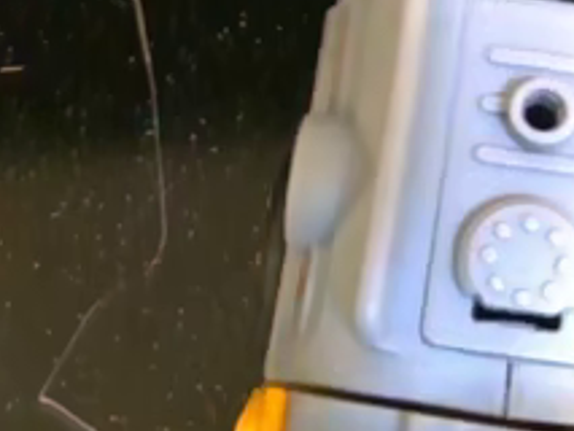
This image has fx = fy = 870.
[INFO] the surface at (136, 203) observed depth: 15.9 centimetres.
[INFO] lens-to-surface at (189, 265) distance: 15.6 centimetres.
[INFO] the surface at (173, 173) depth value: 16.0 centimetres.
